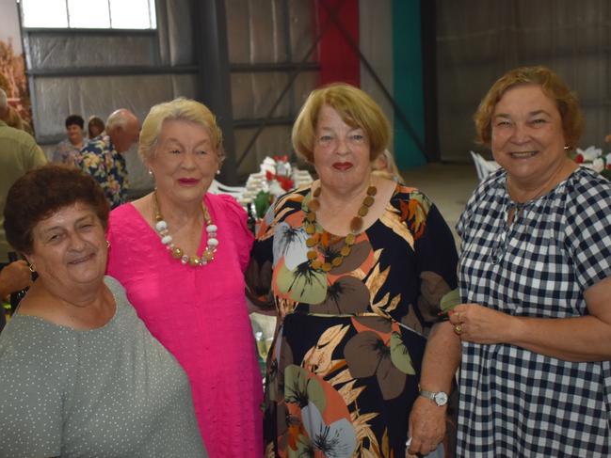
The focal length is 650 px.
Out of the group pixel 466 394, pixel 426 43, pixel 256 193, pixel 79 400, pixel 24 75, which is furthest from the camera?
pixel 426 43

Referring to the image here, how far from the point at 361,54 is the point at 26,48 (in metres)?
6.75

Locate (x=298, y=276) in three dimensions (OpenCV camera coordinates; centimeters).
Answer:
(-2, 14, 200)

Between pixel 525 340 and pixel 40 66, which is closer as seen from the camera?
pixel 525 340

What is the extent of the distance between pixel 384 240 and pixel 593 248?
0.59 metres

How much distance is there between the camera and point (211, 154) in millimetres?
2140

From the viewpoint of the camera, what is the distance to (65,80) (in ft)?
33.7

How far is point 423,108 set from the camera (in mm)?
15135

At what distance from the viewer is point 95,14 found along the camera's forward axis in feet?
34.6

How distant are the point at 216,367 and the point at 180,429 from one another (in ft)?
1.22

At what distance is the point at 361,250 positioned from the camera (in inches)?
77.1

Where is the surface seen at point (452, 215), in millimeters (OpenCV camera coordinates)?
(2084, -187, 9251)

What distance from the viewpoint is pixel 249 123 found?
1247 cm

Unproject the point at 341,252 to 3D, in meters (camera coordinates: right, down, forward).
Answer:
(0.11, 0.07, 1.97)

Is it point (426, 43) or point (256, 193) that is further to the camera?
point (426, 43)

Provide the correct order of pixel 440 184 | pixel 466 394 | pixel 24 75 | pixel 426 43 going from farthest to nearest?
pixel 426 43, pixel 440 184, pixel 24 75, pixel 466 394

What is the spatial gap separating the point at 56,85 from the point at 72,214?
951cm

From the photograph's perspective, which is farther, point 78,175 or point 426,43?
point 426,43

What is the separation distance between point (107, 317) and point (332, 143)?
33.2 inches

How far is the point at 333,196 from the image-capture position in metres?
2.08

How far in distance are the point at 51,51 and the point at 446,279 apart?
9744mm

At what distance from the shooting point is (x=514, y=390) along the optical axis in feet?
5.82

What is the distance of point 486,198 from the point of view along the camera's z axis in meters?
1.95
